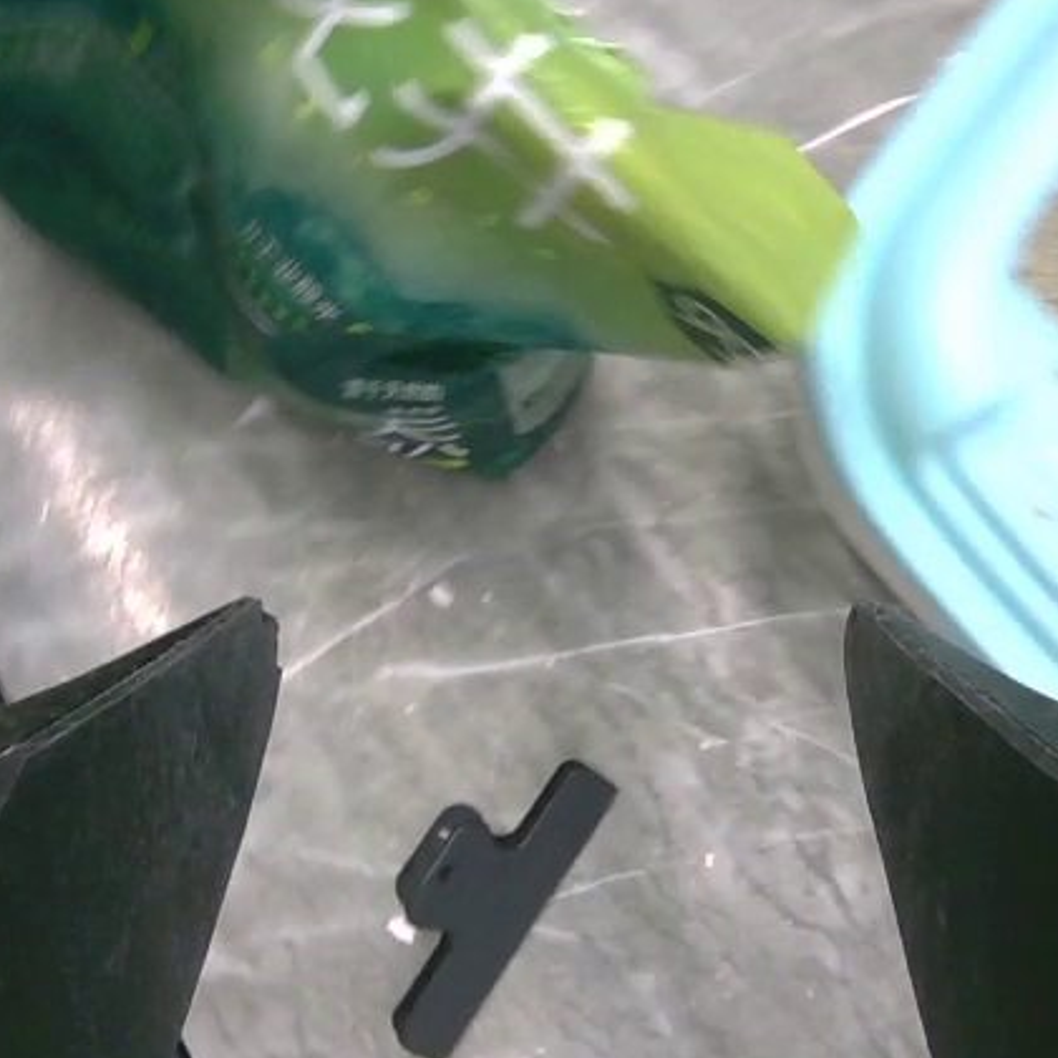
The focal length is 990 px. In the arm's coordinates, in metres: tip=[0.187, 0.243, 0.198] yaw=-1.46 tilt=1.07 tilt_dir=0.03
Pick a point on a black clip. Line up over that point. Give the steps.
Black clip: at (477, 885)
Spot straight below the gripper: (509, 654)
Error right in the image ≈ -0.009 m
Error up in the image ≈ -0.071 m
Image right, in the arm's axes = (cos(yaw), sin(yaw)) = (cos(-1.46), sin(-1.46)) = (0.111, -0.994)
Image up, in the arm's axes = (-sin(yaw), cos(yaw)) = (0.994, 0.111)
Move = error right * image right + error up * image up = -0.009 * (0.111, -0.994) + (-0.071) * (0.994, 0.111) = (-0.072, 0.001) m
Target = tip + move = (0.187, 0.243) + (-0.072, 0.001) = (0.115, 0.244) m
Distance to move = sqrt((-0.072)^2 + 0.001^2) = 0.072 m
Lined up already (within 0.02 m)? 0.072 >= 0.02, so no
